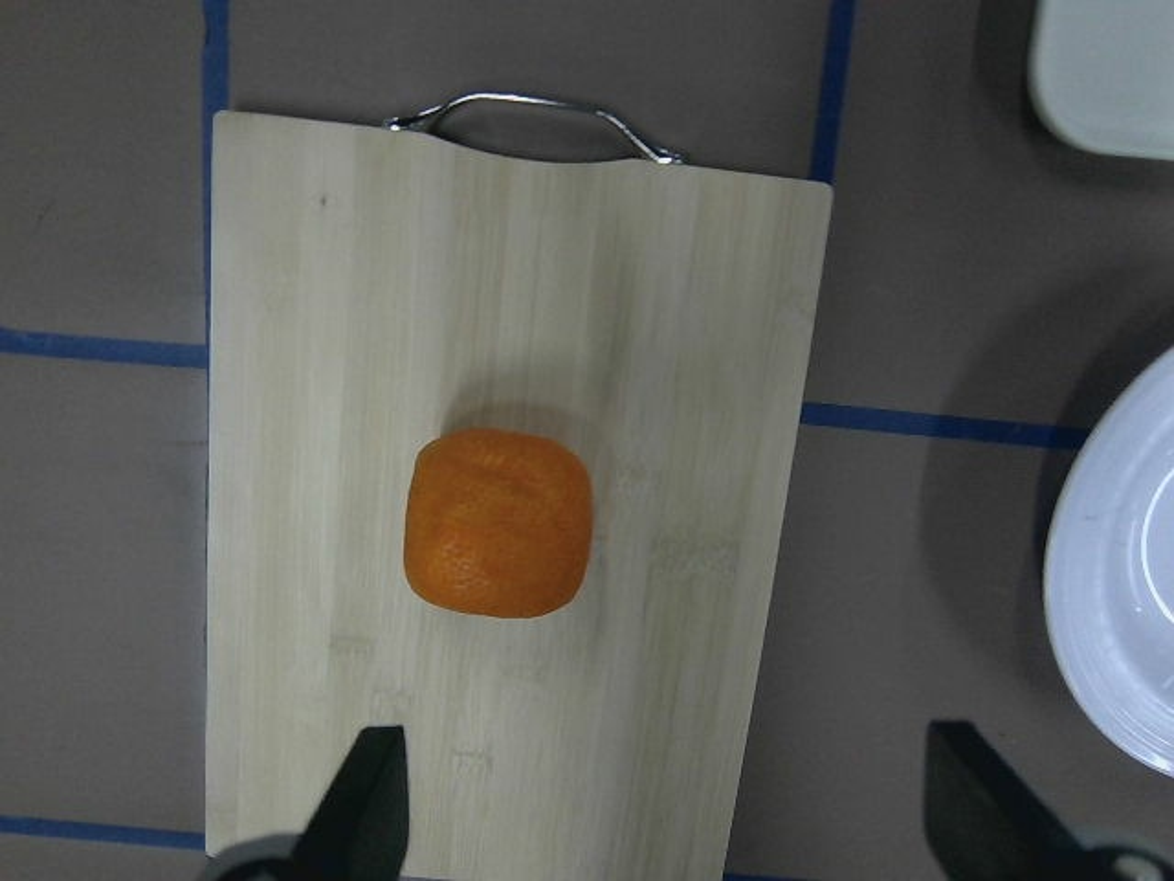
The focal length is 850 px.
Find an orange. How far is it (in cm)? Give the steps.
Location: (499, 500)
Endpoints: (408, 512), (590, 533)
Span in pixels = sqrt((590 - 408)^2 + (533 - 512)^2) = 183 px
True span ≈ 6.5 cm
Depth = focal length * true span / span in pixels = 850 * 6.5 / 183 = 30.2 cm
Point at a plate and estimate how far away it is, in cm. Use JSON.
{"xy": [1110, 542], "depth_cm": 35.7}
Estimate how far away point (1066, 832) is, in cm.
11.2
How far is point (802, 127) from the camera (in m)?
0.340
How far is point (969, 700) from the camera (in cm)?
40.0
